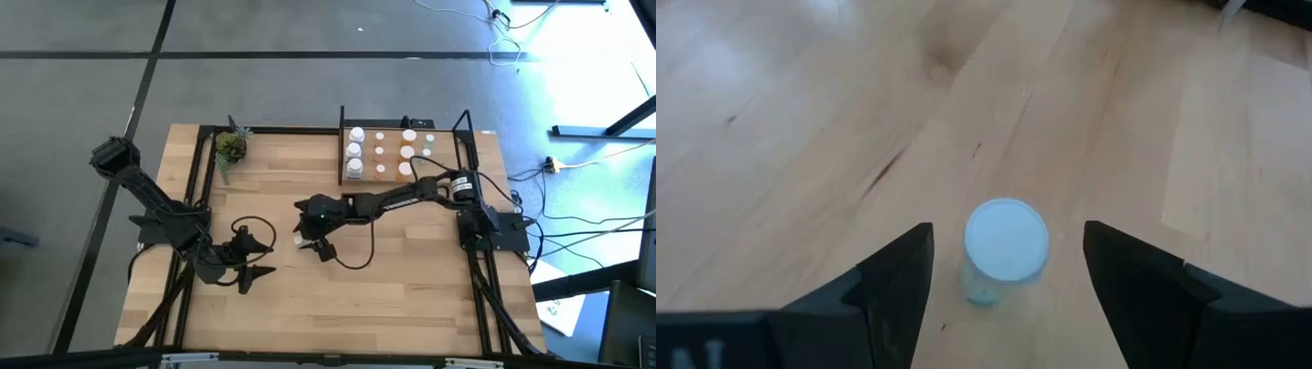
Q1. What's the sideways correction so the jaws line up with the pale green medicine bottle at 1006,246?
A1. Left 3 millimetres.

